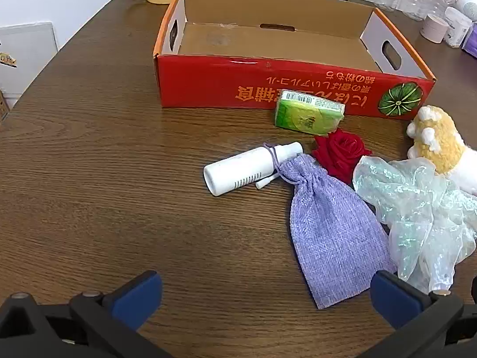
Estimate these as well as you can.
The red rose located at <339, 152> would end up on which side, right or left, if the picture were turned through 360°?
Right.
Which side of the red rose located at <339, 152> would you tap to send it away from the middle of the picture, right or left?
Left.
